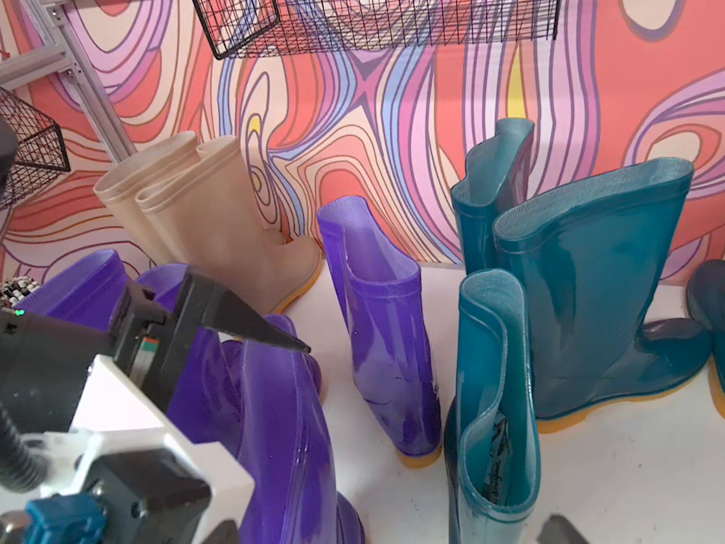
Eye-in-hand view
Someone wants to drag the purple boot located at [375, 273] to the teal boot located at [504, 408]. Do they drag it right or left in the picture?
right
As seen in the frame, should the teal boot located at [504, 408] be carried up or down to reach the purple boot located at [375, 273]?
up
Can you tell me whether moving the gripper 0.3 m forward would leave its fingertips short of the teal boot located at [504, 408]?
no
